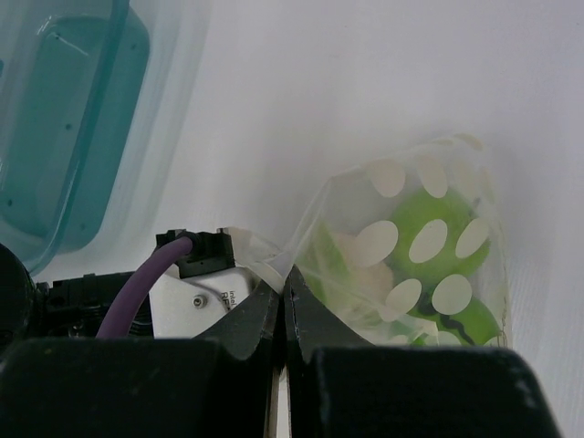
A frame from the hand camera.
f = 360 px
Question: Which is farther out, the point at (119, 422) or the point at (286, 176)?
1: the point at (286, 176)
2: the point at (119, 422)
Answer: 1

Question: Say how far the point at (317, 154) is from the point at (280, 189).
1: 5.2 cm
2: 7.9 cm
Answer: 1

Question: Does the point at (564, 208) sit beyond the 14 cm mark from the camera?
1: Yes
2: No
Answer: 1

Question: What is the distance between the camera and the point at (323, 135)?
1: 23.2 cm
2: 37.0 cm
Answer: 2

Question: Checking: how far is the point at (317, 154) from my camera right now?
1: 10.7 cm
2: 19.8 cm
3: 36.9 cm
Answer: 3

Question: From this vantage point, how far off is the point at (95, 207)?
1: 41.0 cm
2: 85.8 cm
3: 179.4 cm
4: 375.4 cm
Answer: 1

